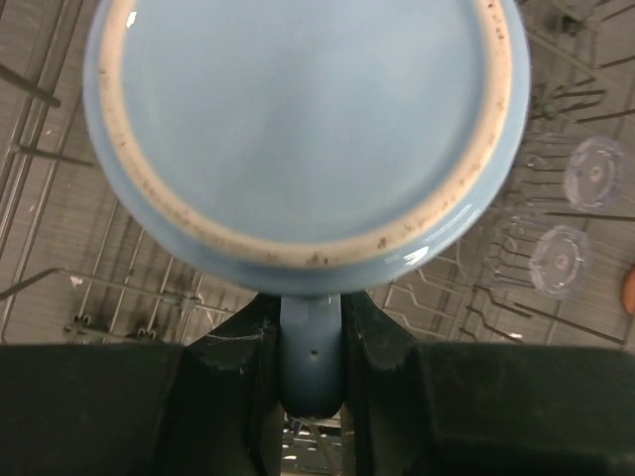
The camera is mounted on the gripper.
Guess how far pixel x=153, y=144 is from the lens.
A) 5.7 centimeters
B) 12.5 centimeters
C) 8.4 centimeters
C

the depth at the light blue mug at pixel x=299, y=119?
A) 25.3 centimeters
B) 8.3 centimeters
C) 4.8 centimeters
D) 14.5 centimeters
B

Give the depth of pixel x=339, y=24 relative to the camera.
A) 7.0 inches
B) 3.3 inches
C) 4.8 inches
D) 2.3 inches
B

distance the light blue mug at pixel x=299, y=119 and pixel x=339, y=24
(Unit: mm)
23 millimeters

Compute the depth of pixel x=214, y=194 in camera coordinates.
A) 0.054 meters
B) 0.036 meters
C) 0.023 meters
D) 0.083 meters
D

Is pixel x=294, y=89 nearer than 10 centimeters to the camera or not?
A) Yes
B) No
A

